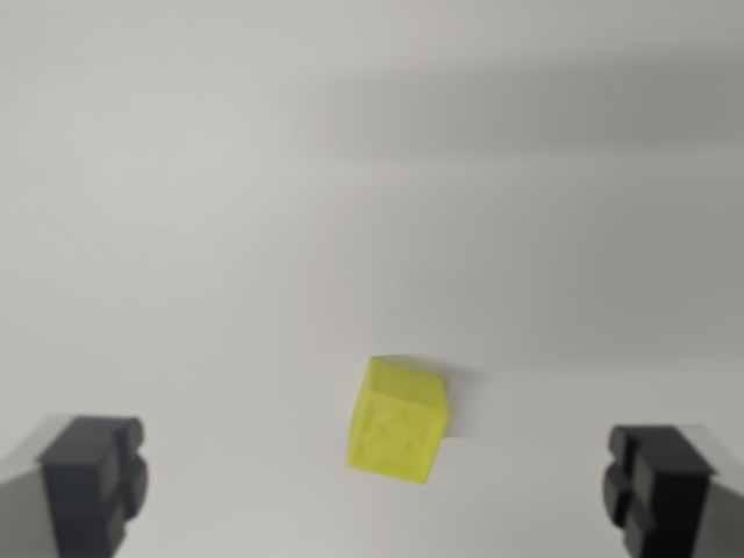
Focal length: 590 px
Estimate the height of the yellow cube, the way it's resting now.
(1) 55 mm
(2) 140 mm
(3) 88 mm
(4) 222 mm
(1)

